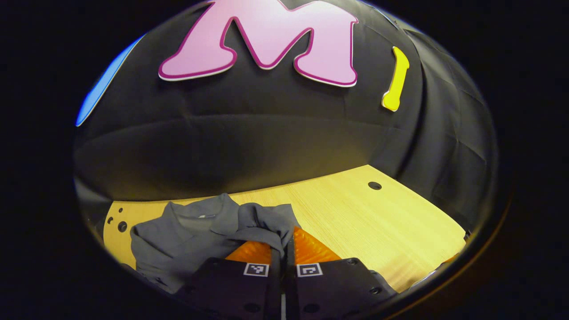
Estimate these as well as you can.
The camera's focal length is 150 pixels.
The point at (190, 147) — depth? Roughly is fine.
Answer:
approx. 20 cm
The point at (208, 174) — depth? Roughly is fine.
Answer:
approx. 26 cm
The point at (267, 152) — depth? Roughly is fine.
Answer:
approx. 29 cm
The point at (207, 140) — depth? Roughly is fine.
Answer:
approx. 21 cm
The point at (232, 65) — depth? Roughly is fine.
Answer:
approx. 14 cm
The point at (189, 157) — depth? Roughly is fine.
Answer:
approx. 21 cm
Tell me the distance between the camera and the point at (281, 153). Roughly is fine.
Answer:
approx. 30 cm
